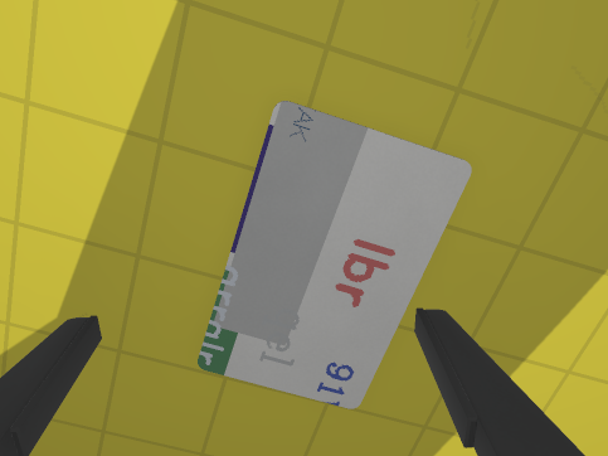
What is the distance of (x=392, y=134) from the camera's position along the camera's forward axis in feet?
0.40

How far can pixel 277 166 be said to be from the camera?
0.12 meters

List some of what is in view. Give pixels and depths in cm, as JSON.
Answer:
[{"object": "card", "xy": [327, 255], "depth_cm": 13.4}]

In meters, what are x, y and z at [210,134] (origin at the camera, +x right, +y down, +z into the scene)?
(-0.024, -0.024, 0.121)

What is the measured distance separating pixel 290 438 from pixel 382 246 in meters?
0.08

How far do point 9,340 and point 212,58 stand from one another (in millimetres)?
106

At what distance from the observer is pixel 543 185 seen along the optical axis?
128mm

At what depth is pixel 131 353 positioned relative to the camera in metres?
0.15

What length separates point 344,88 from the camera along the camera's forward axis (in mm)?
118

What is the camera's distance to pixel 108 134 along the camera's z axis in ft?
0.40

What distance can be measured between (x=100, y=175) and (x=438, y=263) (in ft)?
0.32

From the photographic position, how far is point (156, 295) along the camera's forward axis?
139 millimetres

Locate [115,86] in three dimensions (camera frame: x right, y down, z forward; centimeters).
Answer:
(-4.7, -3.5, 11.7)

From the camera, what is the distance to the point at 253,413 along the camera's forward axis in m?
0.15
